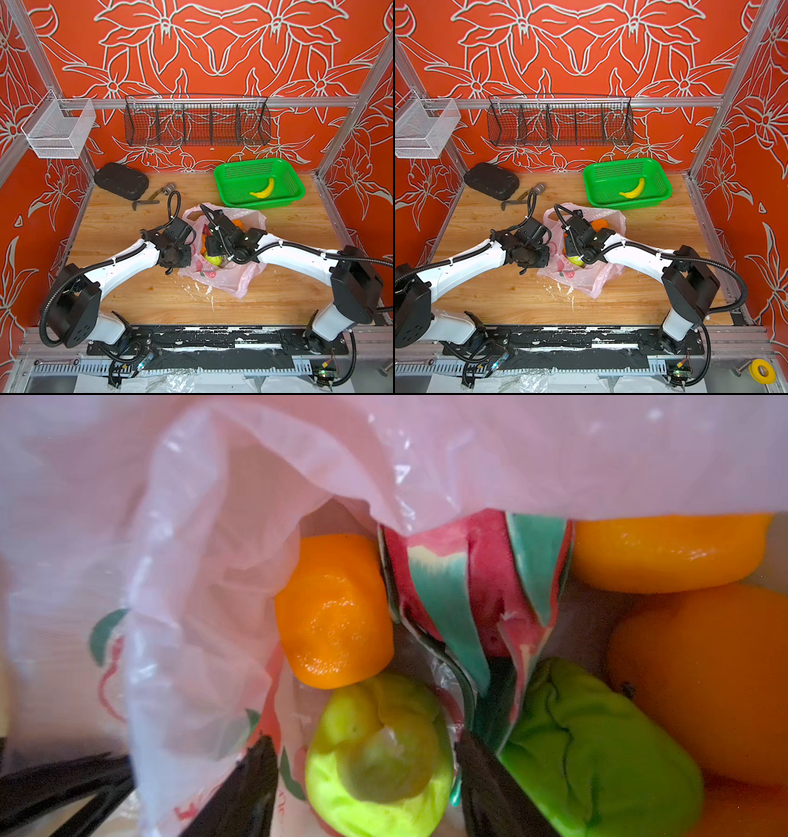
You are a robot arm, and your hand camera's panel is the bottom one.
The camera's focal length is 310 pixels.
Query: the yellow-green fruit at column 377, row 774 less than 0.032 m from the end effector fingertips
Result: No.
